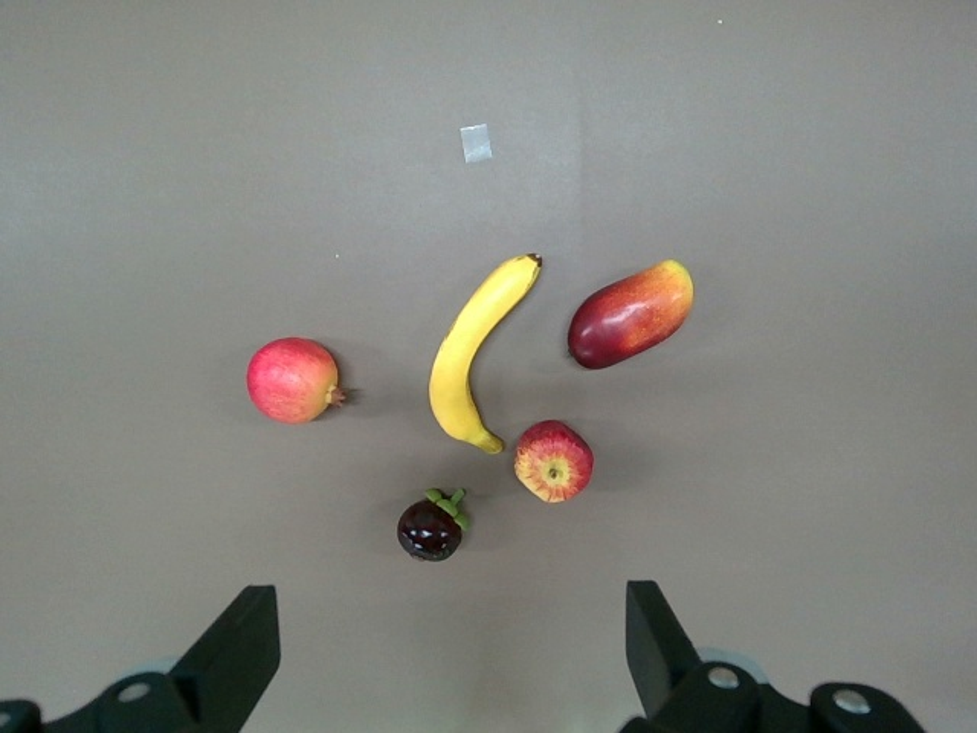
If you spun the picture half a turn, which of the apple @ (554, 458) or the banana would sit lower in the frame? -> The banana.
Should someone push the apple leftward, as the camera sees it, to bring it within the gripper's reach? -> Yes.
